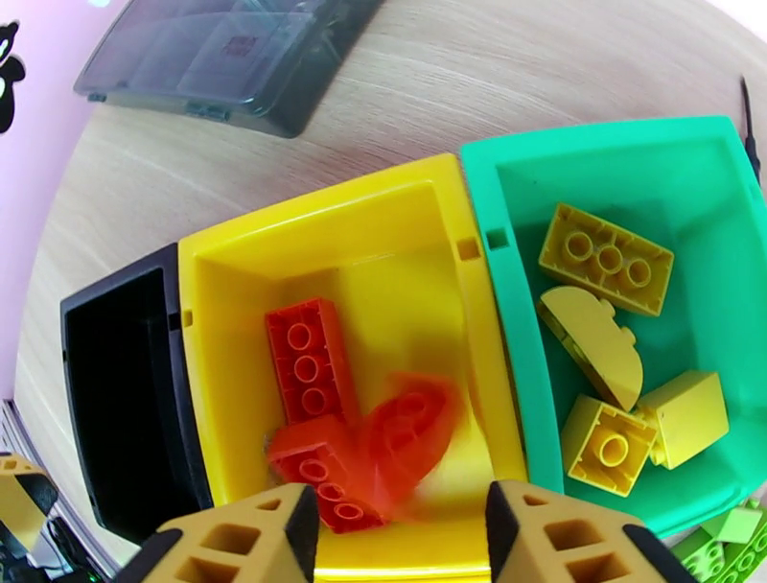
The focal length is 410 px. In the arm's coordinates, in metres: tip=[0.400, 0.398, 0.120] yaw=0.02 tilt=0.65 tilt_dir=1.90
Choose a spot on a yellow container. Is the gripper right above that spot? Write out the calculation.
Yellow container: pixel (384, 244)
Where the gripper would land: (445, 435)
Gap right in the image ≈ -0.026 m
Gap up in the image ≈ 0.089 m
Image right, in the arm's axes = (cos(yaw), sin(yaw)) = (cos(0.02), sin(0.02)) = (1.000, 0.020)
Image up, in the arm's axes = (-sin(yaw), cos(yaw)) = (-0.020, 1.000)
Move = gap right × image right + gap up × image up = -0.026 × (1.000, 0.020) + 0.089 × (-0.020, 1.000) = (-0.028, 0.088) m
Goal = tip + move = (0.400, 0.398) + (-0.028, 0.088) = (0.372, 0.486) m
Length of the move = √((-0.028)² + 0.088²) = 0.092 m
Lined up (within 0.02 m)? 0.092 ≥ 0.02, so no
